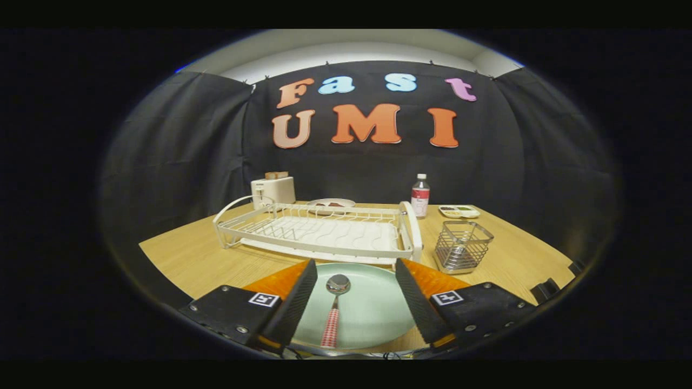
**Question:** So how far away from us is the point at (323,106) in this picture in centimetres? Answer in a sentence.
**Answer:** Looking through the camera, the point at (323,106) is about 78.1cm away.

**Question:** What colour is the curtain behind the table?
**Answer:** Black

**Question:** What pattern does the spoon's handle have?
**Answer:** Red and white checks or stripes

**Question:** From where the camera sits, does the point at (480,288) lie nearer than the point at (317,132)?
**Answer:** Yes

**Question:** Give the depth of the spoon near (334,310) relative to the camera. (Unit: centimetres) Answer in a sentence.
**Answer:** The z-distance from the camera to the spoon near (334,310) is 17.3cm.

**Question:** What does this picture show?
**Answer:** A fisheye view from a gripper over a wooden table with a spoon on a plate, a dish rack, a wire basket and a bottle, in front of a black curtain with large letters on it.

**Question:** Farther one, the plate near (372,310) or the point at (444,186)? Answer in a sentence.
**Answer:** Of the plate near (372,310) and the point at (444,186), the camera is farther from the point at (444,186).

